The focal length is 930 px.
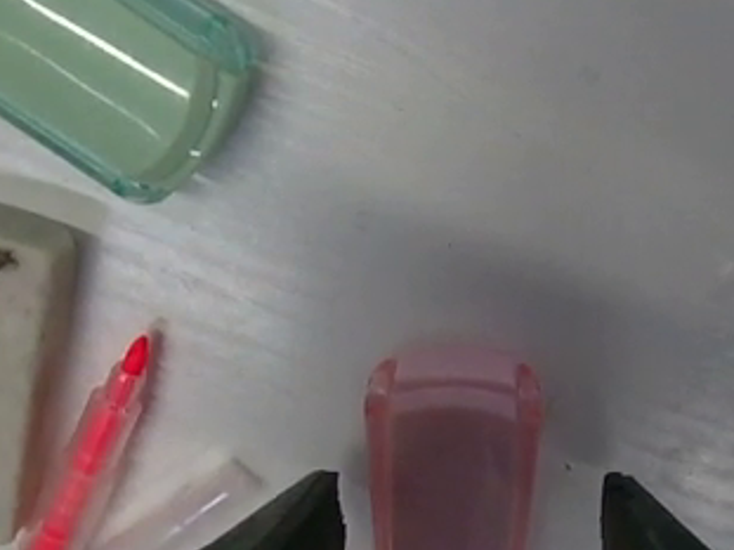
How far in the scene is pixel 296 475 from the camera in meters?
0.156

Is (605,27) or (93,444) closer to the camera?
(605,27)

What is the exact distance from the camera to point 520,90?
0.130 metres

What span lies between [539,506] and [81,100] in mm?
93

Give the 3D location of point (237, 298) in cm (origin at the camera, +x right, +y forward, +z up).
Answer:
(-1.9, 14.6, -0.4)

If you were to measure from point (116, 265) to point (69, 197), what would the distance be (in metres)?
0.012

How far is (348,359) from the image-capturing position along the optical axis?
14.7 cm

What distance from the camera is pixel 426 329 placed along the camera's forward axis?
0.472 feet

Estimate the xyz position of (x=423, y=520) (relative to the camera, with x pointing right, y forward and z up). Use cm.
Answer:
(0.9, 14.2, -3.8)

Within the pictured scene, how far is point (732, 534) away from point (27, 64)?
5.11 inches

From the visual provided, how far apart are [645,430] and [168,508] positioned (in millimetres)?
82

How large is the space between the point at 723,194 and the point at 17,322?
10.4cm

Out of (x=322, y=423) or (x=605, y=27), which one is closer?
(x=605, y=27)

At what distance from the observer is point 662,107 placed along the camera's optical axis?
128mm

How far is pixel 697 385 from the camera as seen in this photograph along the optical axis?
14.2 centimetres

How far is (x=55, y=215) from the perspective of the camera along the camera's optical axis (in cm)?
14.4

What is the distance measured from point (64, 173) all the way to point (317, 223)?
0.119 feet

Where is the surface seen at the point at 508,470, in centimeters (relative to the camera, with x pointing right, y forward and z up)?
(2.2, 13.9, -3.0)

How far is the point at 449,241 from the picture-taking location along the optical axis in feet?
0.455

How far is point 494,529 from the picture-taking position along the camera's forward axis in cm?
14.2
